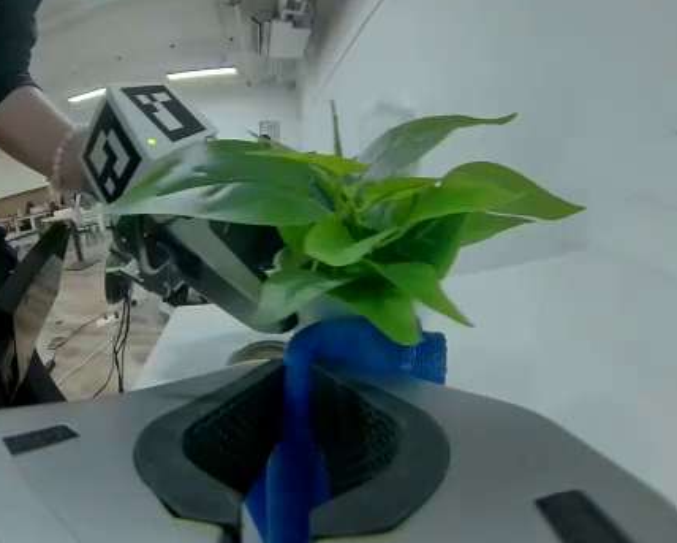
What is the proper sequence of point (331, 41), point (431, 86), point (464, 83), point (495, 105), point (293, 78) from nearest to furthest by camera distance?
point (495, 105)
point (464, 83)
point (431, 86)
point (331, 41)
point (293, 78)

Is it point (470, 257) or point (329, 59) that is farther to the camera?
point (329, 59)

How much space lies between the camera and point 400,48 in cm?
107.6

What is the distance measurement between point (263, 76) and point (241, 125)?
4.009 ft

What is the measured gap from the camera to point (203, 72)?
2887 mm

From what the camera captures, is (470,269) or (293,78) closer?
(470,269)

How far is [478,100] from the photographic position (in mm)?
750

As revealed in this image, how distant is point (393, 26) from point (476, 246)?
4.729 ft

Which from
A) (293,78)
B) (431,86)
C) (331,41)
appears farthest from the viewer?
(293,78)

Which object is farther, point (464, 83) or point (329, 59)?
point (329, 59)

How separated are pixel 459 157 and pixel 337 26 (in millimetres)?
2379

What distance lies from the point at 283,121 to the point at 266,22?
2961 millimetres

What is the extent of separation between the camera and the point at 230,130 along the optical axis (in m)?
4.507

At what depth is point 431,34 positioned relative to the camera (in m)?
0.824

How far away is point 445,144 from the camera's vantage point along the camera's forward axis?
39.51 inches

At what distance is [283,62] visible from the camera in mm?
3548

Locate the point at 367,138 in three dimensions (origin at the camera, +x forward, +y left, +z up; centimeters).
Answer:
(120.6, -17.8, 72.8)

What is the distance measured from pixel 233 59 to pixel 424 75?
4484 millimetres

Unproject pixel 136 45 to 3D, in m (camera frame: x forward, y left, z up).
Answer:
(2.133, 3.401, 3.846)

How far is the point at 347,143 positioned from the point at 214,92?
421.2 centimetres

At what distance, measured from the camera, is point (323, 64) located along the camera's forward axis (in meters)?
2.561

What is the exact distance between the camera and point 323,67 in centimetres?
258.1

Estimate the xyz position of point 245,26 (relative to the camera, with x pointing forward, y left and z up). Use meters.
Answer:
(2.205, 1.225, 3.480)
